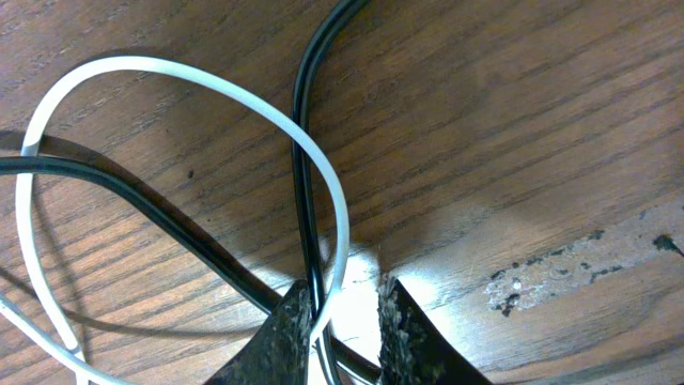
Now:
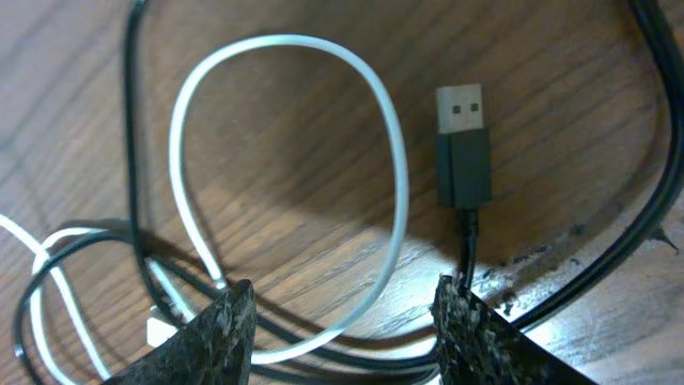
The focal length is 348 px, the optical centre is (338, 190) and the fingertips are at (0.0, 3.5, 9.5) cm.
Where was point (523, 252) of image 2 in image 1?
[538, 254]
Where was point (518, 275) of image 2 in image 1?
[528, 277]
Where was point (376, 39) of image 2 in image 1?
out of view
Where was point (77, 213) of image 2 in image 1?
out of view
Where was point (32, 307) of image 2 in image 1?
out of view
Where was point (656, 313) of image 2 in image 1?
[638, 313]
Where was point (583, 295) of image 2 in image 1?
[581, 297]
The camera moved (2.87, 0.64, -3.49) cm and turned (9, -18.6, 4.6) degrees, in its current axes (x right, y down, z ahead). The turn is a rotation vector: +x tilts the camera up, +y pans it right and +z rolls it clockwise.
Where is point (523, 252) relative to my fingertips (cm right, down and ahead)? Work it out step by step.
In image 1: (538, 254)
Lens distortion: small
Without the rotation = (538, 254) rotated by (-9, 18.6, -4.6) degrees = (758, 316)
Shift in x = 758 - 523 = 235 px
Pixels from centre = 758 - 338 = 420 px
Depth = (focal length · move right - pixels from centre · move ahead) / shift = (348 · 2.87 - 420 · (-3.49)) / 235 = (998.76 - (-1465.8)) / 235 = 2464.56 / 235 = 10.5 cm
Right of the camera = (x - centre x) · depth / focal length = (523 - 338) · 10.5 / 348 = 5.6 cm
Down from the camera = (y - centre y) · depth / focal length = (252 - 190) · 10.5 / 348 = 1.9 cm
From the fingertips = (right, down, depth) - fingertips = (5.6, 1.9, 10.5) - (0.0, 3.5, 9.5) = (5.6, -1.6, 1.0) cm
Between the fingers? no
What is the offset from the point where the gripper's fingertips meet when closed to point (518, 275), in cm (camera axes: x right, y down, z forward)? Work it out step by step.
In image 1: (528, 277)
Lens distortion: small
Without the rotation = (528, 277) rotated by (-9, 18.6, -4.6) degrees = (748, 349)
Shift in x = 748 - 518 = 230 px
Pixels from centre = 748 - 338 = 410 px
Depth = (focal length · move right - pixels from centre · move ahead) / shift = (348 · 2.87 - 410 · (-3.49)) / 230 = (998.76 - (-1430.9)) / 230 = 2429.66 / 230 = 10.6 cm
Right of the camera = (x - centre x) · depth / focal length = (518 - 338) · 10.6 / 348 = 5.5 cm
Down from the camera = (y - centre y) · depth / focal length = (275 - 190) · 10.6 / 348 = 2.6 cm
From the fingertips = (right, down, depth) - fingertips = (5.5, 2.6, 10.6) - (0.0, 3.5, 9.5) = (5.5, -0.9, 1.1) cm
Between the fingers? no
